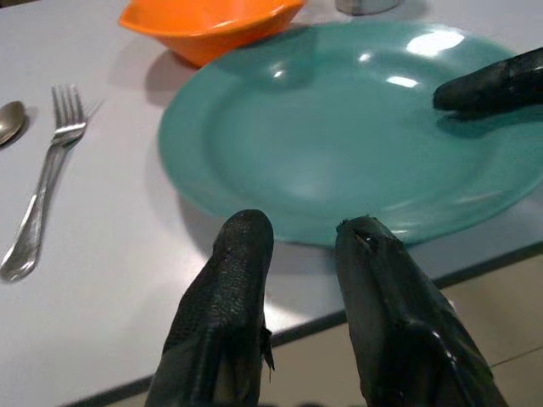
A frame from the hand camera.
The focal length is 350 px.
1. 110 millimetres: is the spot at pixel (272, 114) farther than that from the camera?
[A] No
[B] Yes
B
2. In this picture, how far from the camera is the spot at pixel (506, 30)?
[A] 304 millimetres
[B] 186 millimetres
[C] 499 millimetres
[D] 820 millimetres
A
3. How far back from the lens is the spot at pixel (120, 294)?
[A] 708 millimetres
[B] 352 millimetres
[C] 175 millimetres
[D] 87 millimetres
C
4. Which one is closer up, the spot at pixel (463, 164) or the spot at pixel (398, 52)?
[A] the spot at pixel (398, 52)
[B] the spot at pixel (463, 164)
B
5. Find which of the spot at pixel (414, 201) and the spot at pixel (330, 100) lies farther from the camera.
[A] the spot at pixel (330, 100)
[B] the spot at pixel (414, 201)
A
6. How far apart, point to point, are the spot at pixel (506, 30) and the spot at pixel (330, 100)?
[A] 77 millimetres
[B] 123 millimetres
[C] 194 millimetres
[D] 308 millimetres
C
